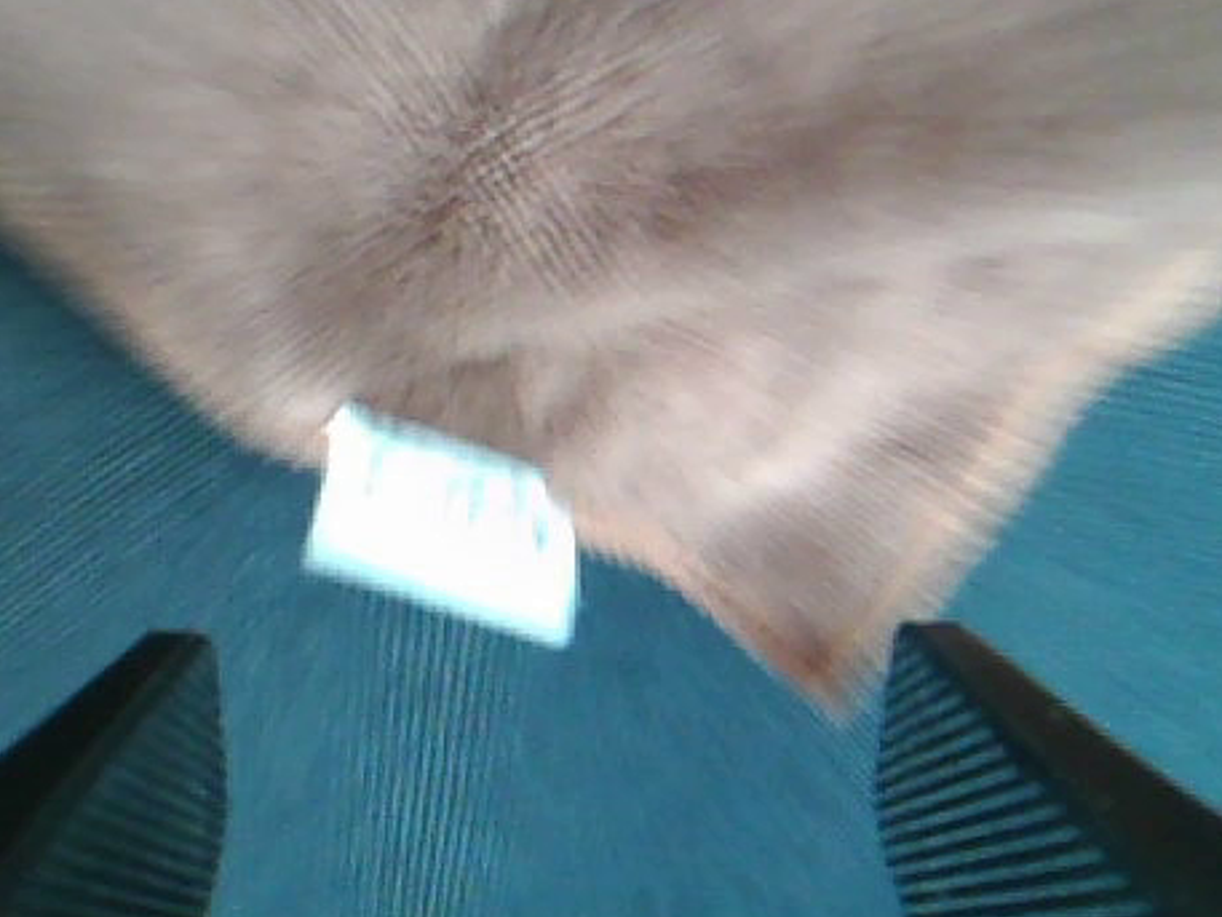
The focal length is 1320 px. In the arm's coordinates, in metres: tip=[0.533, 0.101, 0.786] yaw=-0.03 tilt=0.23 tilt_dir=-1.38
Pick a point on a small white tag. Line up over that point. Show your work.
Small white tag: pixel (442, 522)
Spot straight below the gripper: (521, 390)
Offset right in the picture ≈ -0.010 m
Offset up in the picture ≈ -0.020 m
Picture right, in the arm's axes = (cos(yaw), sin(yaw)) = (cos(-0.03), sin(-0.03)) = (1.000, -0.030)
Picture up, in the arm's axes = (-sin(yaw), cos(yaw)) = (0.030, 1.000)
Move = offset right × picture right + offset up × picture up = -0.010 × (1.000, -0.030) + (-0.020) × (0.030, 1.000) = (-0.011, -0.020) m
Target = tip + move = (0.533, 0.101) + (-0.011, -0.020) = (0.522, 0.081) m
Distance to move = √((-0.011)² + (-0.020)²) = 0.023 m
Already lined up (within 0.02 m)? 0.023 ≥ 0.02, so no
